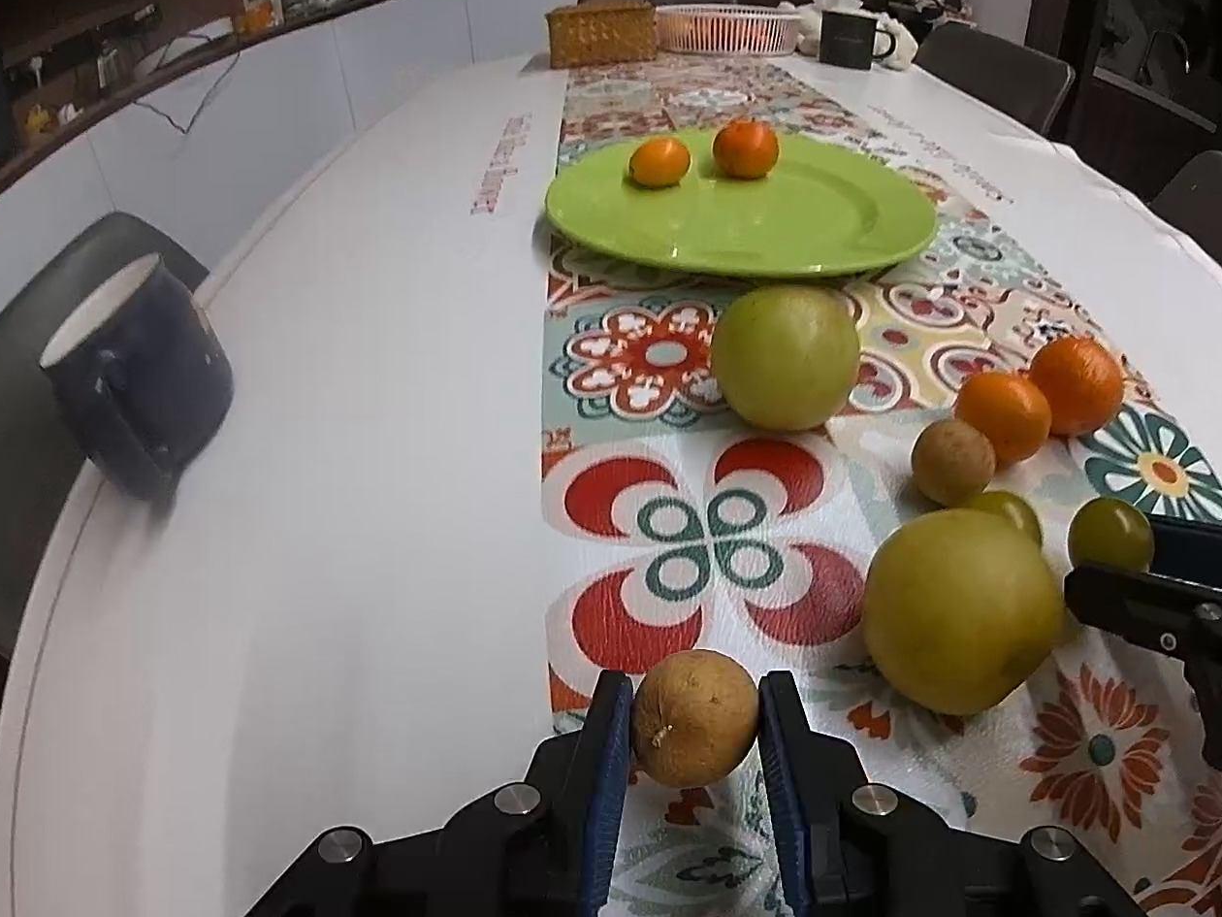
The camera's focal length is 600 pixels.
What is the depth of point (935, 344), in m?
0.236
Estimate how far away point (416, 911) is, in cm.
6.2
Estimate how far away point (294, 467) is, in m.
0.197
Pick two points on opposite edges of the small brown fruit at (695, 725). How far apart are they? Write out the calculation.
Real span ≈ 2.7 cm
Opposite edges: (695, 650), (695, 787)
Apparent span = 787 - 650 = 137 px
